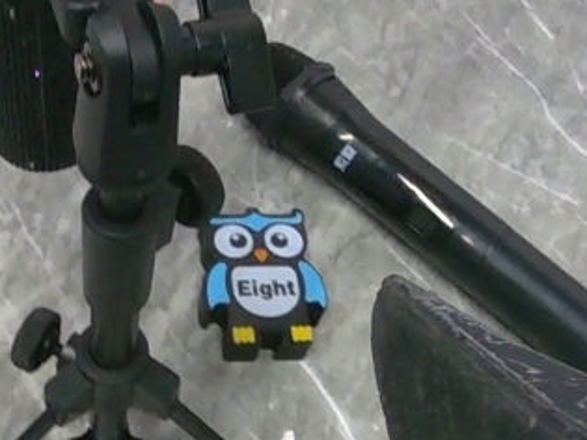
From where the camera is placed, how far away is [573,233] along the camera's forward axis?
17.11 inches

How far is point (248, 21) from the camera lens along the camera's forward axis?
15.5 cm

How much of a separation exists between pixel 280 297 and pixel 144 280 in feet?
0.494

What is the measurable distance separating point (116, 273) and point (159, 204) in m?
0.023

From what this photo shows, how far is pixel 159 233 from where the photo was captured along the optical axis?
19.6 centimetres

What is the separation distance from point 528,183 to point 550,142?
0.121 feet

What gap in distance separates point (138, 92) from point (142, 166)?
0.020m

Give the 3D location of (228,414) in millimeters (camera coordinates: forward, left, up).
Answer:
(336, 28, -81)

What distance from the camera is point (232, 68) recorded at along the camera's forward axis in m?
0.154

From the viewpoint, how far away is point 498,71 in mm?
498

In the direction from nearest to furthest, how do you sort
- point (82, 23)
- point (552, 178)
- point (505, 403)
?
1. point (505, 403)
2. point (82, 23)
3. point (552, 178)

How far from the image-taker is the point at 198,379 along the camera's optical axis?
0.342m

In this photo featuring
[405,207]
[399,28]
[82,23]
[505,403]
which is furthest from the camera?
[399,28]

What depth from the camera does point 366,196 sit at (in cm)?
39.2

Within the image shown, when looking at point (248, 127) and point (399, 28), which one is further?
point (399, 28)

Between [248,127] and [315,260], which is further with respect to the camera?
[248,127]

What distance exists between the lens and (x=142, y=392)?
250 mm

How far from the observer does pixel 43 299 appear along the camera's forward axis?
34.6 cm

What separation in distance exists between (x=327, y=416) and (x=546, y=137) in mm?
221

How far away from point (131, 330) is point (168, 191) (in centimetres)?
5.6

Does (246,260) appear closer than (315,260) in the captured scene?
Yes

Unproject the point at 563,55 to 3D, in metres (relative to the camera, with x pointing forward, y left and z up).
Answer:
(0.520, -0.163, 0.102)

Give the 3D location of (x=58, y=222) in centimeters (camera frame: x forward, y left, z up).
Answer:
(37.0, 11.1, -0.1)
